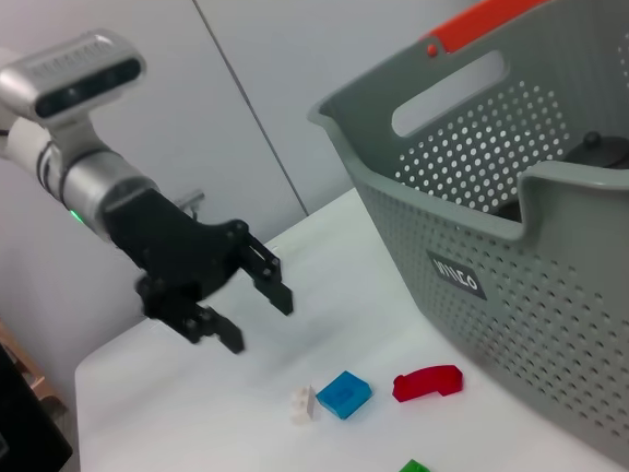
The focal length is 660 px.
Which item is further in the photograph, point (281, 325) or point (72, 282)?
point (72, 282)

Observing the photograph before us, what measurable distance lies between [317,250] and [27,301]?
358 mm

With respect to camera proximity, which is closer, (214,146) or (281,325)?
(281,325)

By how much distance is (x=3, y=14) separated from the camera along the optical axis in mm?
723

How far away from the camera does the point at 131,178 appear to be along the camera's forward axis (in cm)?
53.8

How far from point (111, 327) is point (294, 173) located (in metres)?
0.311

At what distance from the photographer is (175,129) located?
824 millimetres

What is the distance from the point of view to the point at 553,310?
310 millimetres

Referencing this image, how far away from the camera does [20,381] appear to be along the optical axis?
31.30 inches

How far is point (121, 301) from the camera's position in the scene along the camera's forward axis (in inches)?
33.55

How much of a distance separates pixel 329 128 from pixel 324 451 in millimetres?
229

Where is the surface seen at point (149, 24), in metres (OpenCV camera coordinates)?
(-0.194, -0.248, 0.778)

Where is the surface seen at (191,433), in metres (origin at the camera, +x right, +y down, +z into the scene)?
(-0.106, 0.170, 0.574)

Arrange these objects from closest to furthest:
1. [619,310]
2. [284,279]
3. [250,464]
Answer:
1. [619,310]
2. [250,464]
3. [284,279]

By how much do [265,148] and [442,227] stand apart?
54.0 centimetres

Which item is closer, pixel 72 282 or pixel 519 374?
pixel 519 374

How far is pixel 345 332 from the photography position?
596mm

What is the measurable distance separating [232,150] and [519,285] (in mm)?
588

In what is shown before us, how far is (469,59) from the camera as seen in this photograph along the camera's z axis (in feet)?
1.833

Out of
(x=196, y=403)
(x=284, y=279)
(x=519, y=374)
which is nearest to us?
(x=519, y=374)

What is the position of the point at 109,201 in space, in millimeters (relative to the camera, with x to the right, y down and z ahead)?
(-162, -27, 524)

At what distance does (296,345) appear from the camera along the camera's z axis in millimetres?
617

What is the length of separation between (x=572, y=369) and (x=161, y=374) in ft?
1.542
